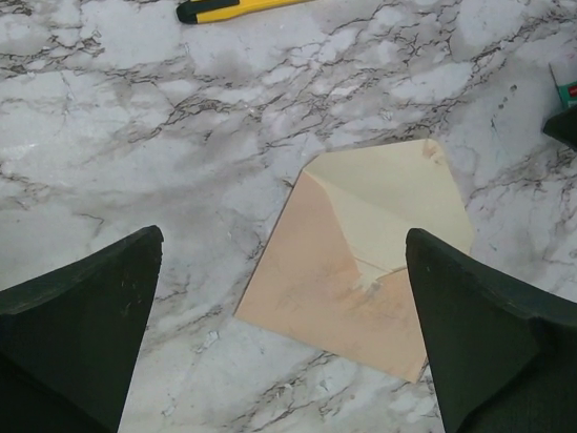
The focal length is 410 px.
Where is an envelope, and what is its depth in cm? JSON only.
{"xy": [330, 286], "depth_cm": 30.2}
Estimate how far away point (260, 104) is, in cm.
27.9
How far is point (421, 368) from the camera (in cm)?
33.2
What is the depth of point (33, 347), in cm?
7.8
